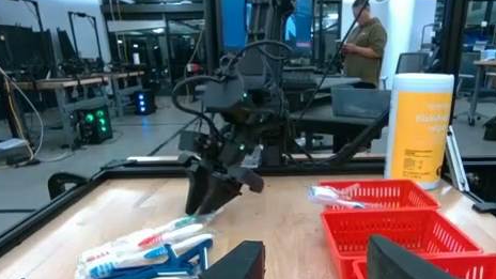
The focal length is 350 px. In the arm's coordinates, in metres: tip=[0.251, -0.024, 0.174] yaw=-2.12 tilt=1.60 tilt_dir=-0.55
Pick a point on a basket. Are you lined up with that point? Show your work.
Basket: at (415, 227)
Spot straight below the gripper: below the picture
Offset right in the picture ≈ 0.162 m
Offset up in the picture ≈ 0.320 m
Picture right, in the arm's axes = (cos(yaw), sin(yaw)) = (cos(-2.12), sin(-2.12)) = (-0.522, -0.853)
Picture up, in the arm's axes = (-sin(yaw), cos(yaw)) = (0.853, -0.522)
Move = offset right * picture right + offset up * picture up = 0.162 * (-0.522, -0.853) + 0.320 * (0.853, -0.522) = (0.188, -0.305) m
New position = tip + move = (0.251, -0.024) + (0.188, -0.305) = (0.439, -0.329) m
Distance to move = sqrt(0.188^2 + (-0.305)^2) = 0.358 m
Lined up (within 0.02 m)? 0.358 >= 0.02, so no
